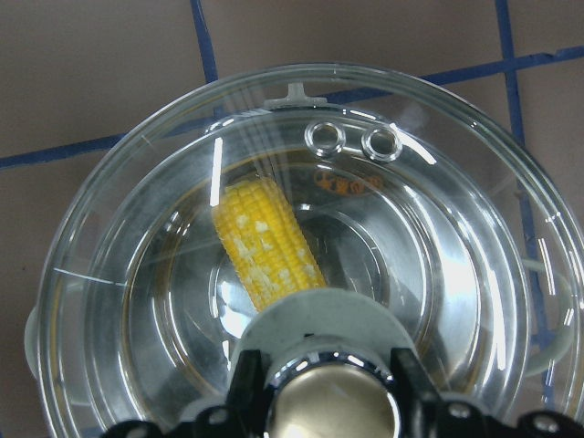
### Which of these two is further from the camera: the point at (109, 14), the point at (452, 227)?
a. the point at (452, 227)
b. the point at (109, 14)
b. the point at (109, 14)

### Need depth of the point at (479, 367) from the camera.
a. 10.8 centimeters
b. 22.7 centimeters
b. 22.7 centimeters

### 24 centimeters — is the point at (299, 323) closer than that to the camera?
a. No
b. Yes
b. Yes

### How far is the point at (551, 74) from me, looking through this camera?
a. 34.7 centimeters
b. 12.5 centimeters
c. 17.6 centimeters
d. 24.7 centimeters
a. 34.7 centimeters

### What's the distance to the point at (342, 55) from the camera position?
a. 33.8 centimeters
b. 47.4 centimeters
a. 33.8 centimeters

### Work out how far the point at (44, 118) is from the camera's viewpoint.
a. 33.3 centimeters
b. 17.1 centimeters
a. 33.3 centimeters

